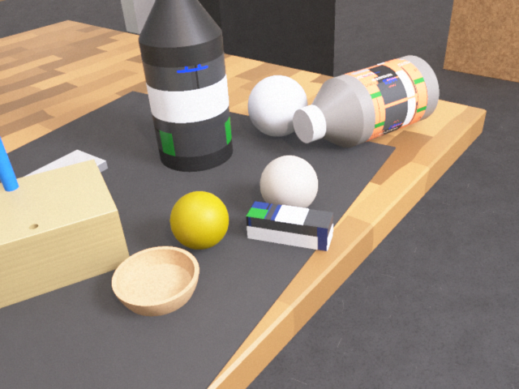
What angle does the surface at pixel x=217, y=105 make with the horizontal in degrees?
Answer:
90 degrees
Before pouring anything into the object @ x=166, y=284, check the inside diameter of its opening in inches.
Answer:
2 in
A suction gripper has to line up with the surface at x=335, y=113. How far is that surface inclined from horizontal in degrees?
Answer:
63 degrees
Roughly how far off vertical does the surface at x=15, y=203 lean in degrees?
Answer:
90 degrees
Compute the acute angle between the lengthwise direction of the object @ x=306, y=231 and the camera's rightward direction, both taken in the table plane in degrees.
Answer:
18 degrees
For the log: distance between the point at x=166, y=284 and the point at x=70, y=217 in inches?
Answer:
3 in
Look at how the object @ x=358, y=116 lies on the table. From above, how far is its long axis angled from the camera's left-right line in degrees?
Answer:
32 degrees
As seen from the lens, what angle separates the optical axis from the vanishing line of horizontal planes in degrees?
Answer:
33 degrees
